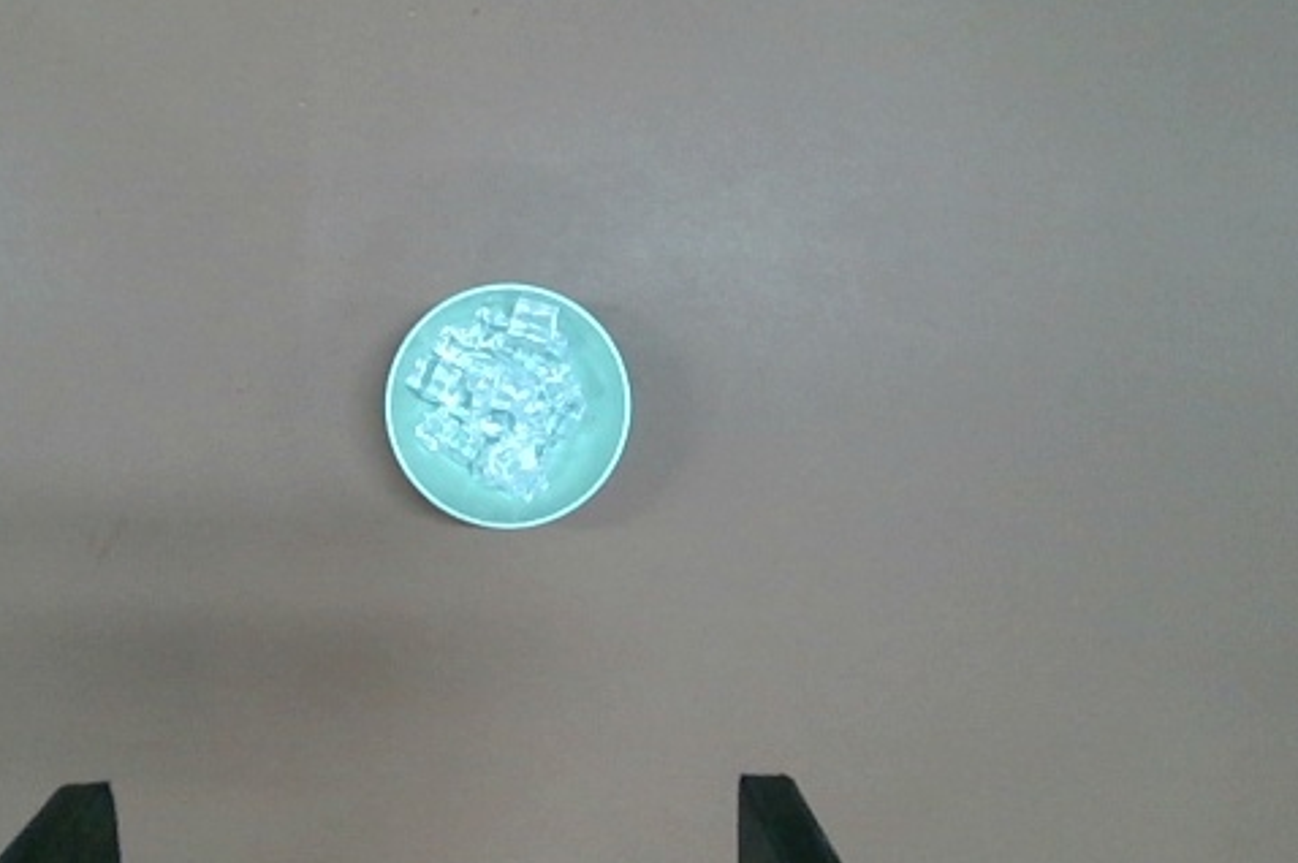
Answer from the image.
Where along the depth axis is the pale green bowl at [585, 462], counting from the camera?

about 23.6 in

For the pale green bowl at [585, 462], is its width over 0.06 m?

yes

